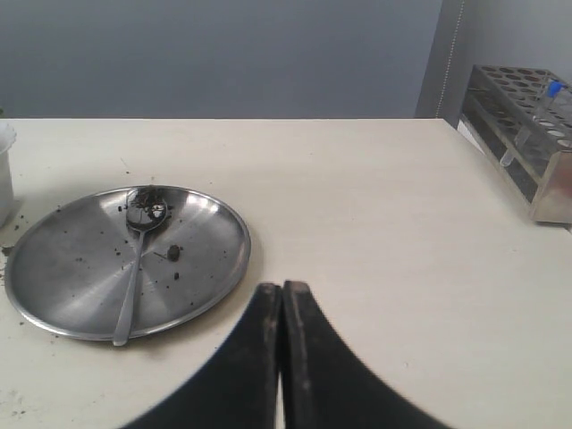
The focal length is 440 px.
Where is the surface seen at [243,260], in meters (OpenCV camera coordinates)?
(-0.036, 0.057, 0.389)

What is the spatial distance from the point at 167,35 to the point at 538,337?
732 millimetres

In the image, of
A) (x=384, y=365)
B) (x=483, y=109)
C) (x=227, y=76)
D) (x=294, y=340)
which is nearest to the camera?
(x=294, y=340)

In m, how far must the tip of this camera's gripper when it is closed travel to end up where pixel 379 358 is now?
0.236

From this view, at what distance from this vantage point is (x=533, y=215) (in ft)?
1.566

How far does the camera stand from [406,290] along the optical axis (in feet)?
1.271

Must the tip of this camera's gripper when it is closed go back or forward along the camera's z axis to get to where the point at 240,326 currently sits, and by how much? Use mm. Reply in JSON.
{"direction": "back", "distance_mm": 29}

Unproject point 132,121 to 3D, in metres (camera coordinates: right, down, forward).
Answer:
(-0.224, -0.111, 0.653)

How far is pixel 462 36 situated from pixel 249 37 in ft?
1.392

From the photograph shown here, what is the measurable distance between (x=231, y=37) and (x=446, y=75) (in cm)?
45.1

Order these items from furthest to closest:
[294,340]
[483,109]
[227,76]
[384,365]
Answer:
[227,76] → [483,109] → [384,365] → [294,340]

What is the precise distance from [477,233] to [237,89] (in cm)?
56.5

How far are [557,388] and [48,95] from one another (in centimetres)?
87.6

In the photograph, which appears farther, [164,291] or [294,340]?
[164,291]

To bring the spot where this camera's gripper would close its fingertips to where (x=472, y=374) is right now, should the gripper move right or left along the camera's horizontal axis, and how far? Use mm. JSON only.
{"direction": "right", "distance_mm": 136}

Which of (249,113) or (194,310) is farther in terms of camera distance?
(249,113)

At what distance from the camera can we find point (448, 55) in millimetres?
904

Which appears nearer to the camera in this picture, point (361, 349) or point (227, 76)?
point (361, 349)

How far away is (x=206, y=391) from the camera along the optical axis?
0.068 m

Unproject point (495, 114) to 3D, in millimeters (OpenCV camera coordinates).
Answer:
(274, -106, 578)

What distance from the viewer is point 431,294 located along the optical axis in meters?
0.385

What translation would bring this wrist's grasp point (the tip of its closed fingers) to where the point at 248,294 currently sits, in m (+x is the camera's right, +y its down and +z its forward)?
(-0.031, 0.052, 0.255)

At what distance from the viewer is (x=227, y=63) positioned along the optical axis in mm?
844

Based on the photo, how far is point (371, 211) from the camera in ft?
1.598

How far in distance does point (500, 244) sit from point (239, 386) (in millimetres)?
440

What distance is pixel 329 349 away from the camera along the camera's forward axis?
0.270ft

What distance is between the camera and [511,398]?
1.004ft
